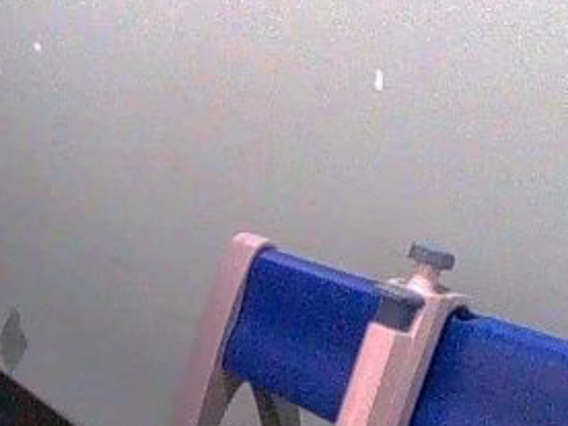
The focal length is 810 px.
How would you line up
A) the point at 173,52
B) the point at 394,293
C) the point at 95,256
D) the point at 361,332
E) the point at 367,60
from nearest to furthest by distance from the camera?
the point at 394,293 → the point at 361,332 → the point at 367,60 → the point at 173,52 → the point at 95,256

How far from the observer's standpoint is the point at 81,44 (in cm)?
74.9

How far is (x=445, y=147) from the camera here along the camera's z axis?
1.578 feet

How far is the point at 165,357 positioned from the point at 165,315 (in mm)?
36

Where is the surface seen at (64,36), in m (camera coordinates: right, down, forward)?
(-0.210, -0.170, 0.769)

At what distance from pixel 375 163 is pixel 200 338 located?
0.526 ft

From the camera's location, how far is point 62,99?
2.562 ft

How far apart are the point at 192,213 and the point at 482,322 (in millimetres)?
347

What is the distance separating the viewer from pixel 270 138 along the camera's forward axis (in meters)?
0.582

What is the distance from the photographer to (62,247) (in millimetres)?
801

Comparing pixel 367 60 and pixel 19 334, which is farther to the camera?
pixel 19 334

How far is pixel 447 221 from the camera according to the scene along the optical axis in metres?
0.484

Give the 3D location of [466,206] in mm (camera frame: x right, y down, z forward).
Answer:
(101, -3, 475)

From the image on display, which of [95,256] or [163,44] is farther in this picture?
[95,256]

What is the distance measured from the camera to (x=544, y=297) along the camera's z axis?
1.460ft

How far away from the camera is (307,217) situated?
0.561 meters

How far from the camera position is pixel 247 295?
43.5cm

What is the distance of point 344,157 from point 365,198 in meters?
0.031

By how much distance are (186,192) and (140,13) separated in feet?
0.518

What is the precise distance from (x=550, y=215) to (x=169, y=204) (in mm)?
327

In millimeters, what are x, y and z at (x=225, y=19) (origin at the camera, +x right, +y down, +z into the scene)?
(-44, -142, 607)

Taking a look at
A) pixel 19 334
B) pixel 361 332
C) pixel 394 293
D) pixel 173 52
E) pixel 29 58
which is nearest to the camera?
pixel 394 293

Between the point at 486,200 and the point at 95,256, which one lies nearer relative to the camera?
the point at 486,200
